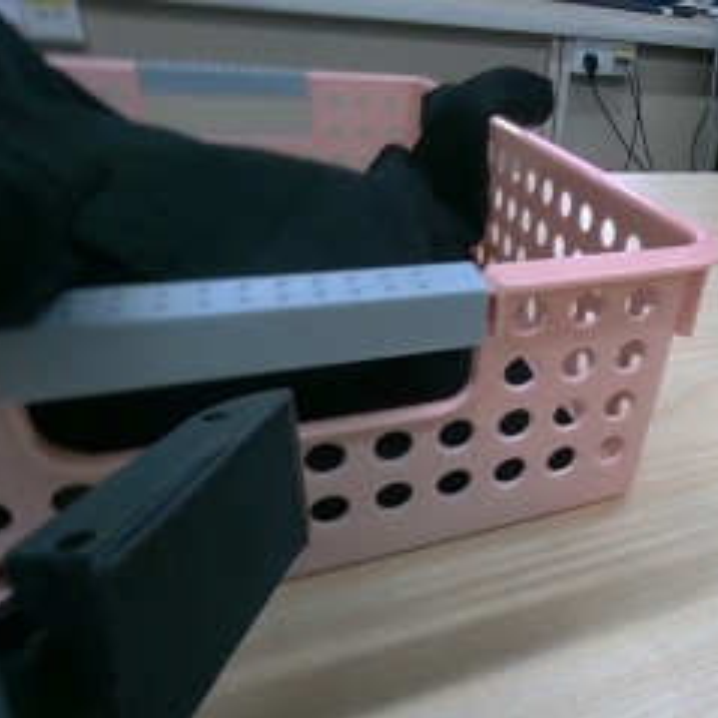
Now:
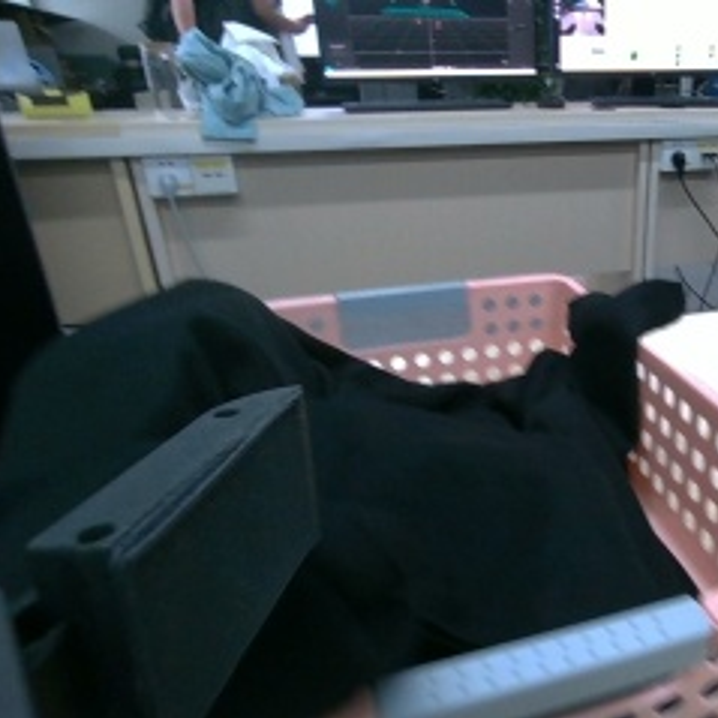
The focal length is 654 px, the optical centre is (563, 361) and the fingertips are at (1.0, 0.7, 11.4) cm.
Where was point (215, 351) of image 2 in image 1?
out of view
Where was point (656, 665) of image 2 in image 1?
[421, 324]
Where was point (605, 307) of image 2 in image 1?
[459, 90]
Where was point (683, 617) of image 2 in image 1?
[454, 276]
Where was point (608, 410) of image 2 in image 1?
[456, 204]
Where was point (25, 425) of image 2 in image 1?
out of view
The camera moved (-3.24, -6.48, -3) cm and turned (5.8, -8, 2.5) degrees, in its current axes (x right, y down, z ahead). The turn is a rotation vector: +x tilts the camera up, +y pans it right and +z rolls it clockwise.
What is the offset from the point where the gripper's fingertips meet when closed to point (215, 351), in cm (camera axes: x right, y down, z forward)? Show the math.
Same point in image 1: out of view, so can't triangulate
Depth by eye ≈ 24.3 cm
Right of the camera = (x − centre x) × depth / focal length = (215 − 563) × 24.3 / 654 = -12.9 cm
Down from the camera = (y − centre y) × depth / focal length = (351 − 361) × 24.3 / 654 = -0.4 cm
From the fingertips = (right, down, depth) − fingertips = (-12.9, -0.4, 24.3) − (1.0, 0.7, 11.4) = (-13.9, -1.1, 12.9) cm
If I closed now, would that point be between the fingertips? no
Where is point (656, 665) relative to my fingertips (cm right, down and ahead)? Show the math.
Same point in image 1: (421, 324)
Lens distortion: small
Without the rotation = (421, 324) rotated by (-5.8, 8, -2.5) degrees = (514, 395)
Disparity in y = 395 − 665 = -270 px
Pixels from centre = 395 − 361 = 34 px
Depth = (focal length × move down − pixels from centre × move ahead) / disparity = (654 × (-6.48) − 34 × (-3)) / (-270) = (-4237.92 − (-102)) / (-270) = -4135.92 / (-270) = 15.3 cm
Right of the camera = (x − centre x) × depth / focal length = (656 − 563) × 15.3 / 654 = 2.2 cm
Down from the camera = (y − centre y) × depth / focal length = (665 − 361) × 15.3 / 654 = 7.1 cm
From the fingertips = (right, down, depth) − fingertips = (2.2, 7.1, 15.3) − (1.0, 0.7, 11.4) = (1.2, 6.4, 3.9) cm
If I closed now, would that point be between the fingertips? no
